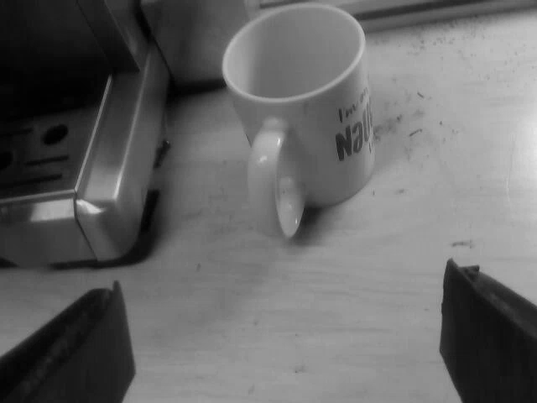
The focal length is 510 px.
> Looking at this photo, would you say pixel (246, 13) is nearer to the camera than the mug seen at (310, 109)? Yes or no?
no
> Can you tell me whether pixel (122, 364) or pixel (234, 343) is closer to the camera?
pixel (122, 364)
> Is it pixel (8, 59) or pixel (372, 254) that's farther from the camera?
pixel (8, 59)
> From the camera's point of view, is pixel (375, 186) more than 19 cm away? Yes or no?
yes
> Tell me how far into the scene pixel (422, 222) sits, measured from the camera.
31.7 cm
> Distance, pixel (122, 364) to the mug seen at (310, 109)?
19.2 cm
